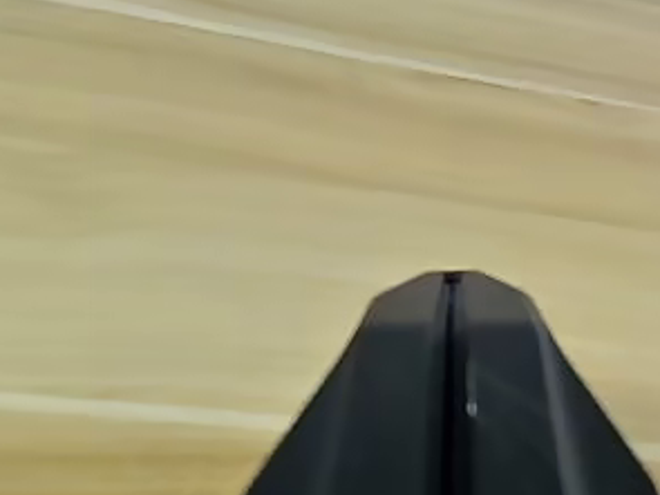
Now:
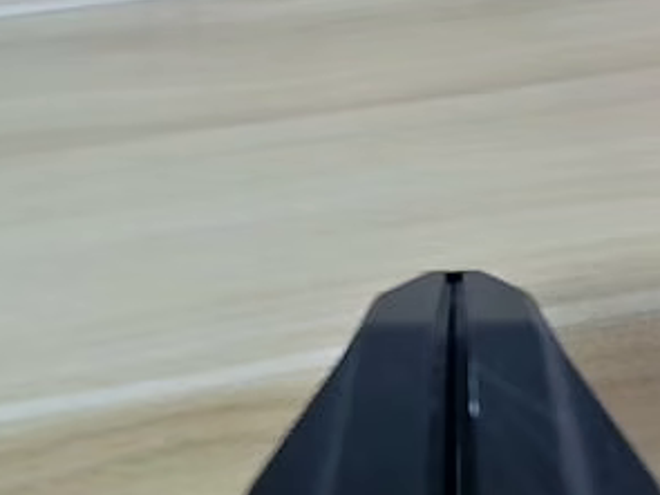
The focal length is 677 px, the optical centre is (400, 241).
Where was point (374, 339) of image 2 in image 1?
on the gripper
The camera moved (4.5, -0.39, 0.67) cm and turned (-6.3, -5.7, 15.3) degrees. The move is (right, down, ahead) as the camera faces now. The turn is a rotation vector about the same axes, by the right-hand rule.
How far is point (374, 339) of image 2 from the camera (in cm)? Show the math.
In image 1: it moves with the camera, so can't triangulate
Depth by eye ≈ 7.5 cm
